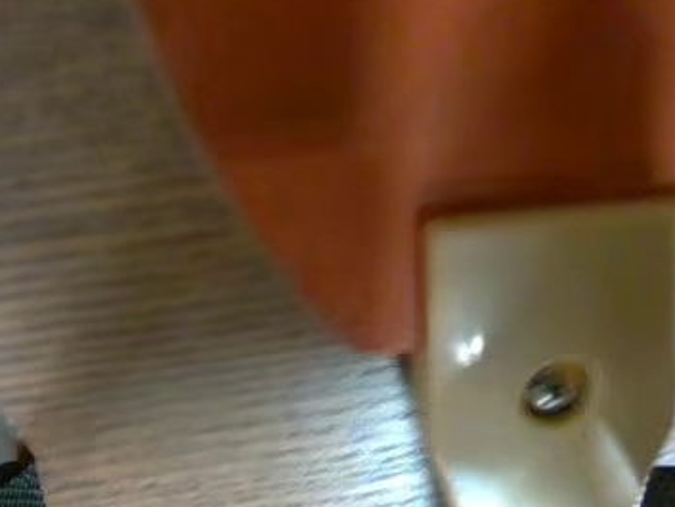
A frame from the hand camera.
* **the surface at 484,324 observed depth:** 7.5 cm
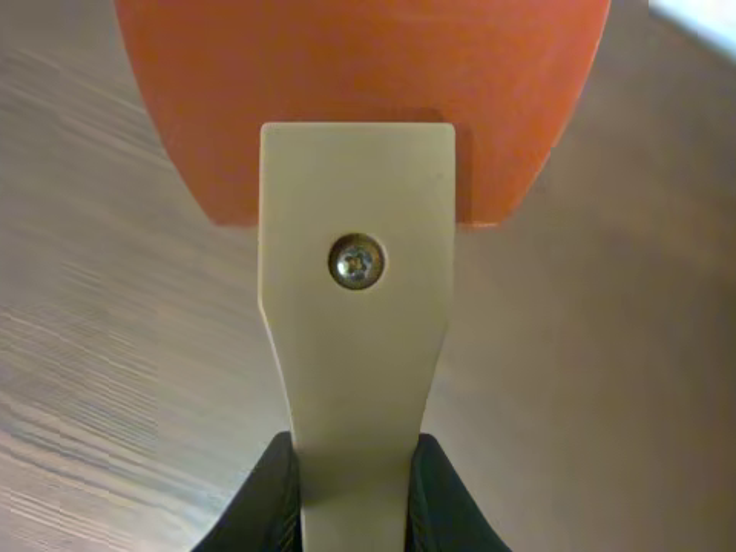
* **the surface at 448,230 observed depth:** 8.3 cm
